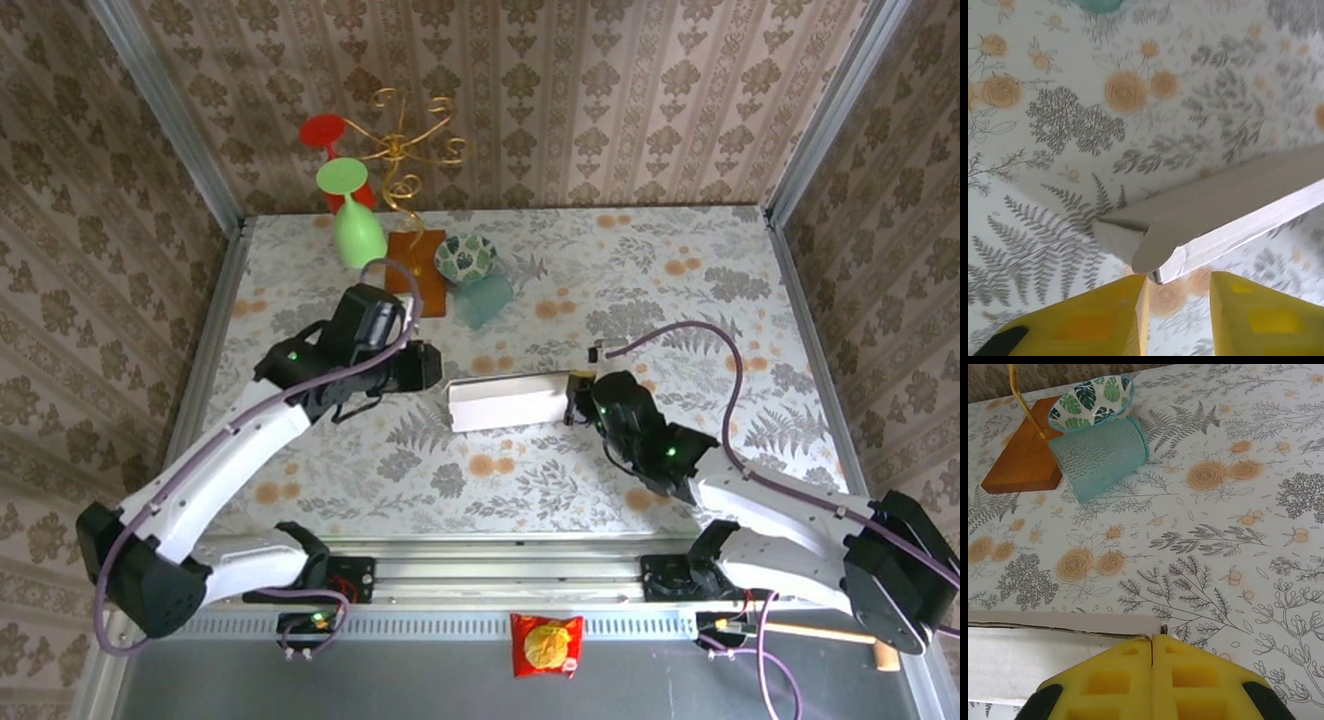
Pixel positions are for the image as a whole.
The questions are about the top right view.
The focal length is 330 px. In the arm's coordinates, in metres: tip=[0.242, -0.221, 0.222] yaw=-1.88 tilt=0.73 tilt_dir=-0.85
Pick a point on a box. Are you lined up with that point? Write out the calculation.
Box: pixel (1256, 199)
Where the gripper would land if lowered vertically: (1079, 246)
Error right in the image ≈ 0.079 m
Error up in the image ≈ 0.032 m
Image right, in the arm's axes = (cos(yaw), sin(yaw)) = (cos(-1.88), sin(-1.88)) = (-0.304, -0.953)
Image up, in the arm's axes = (-sin(yaw), cos(yaw)) = (0.953, -0.304)
Move = error right · image right + error up · image up = 0.079 · (-0.304, -0.953) + 0.032 · (0.953, -0.304) = (0.006, -0.085) m
Goal = tip + move = (0.242, -0.221) + (0.006, -0.085) = (0.248, -0.306) m
Distance to move = √(0.006² + (-0.085)²) = 0.085 m
Lined up (within 0.02 m)? 0.085 ≥ 0.02, so no
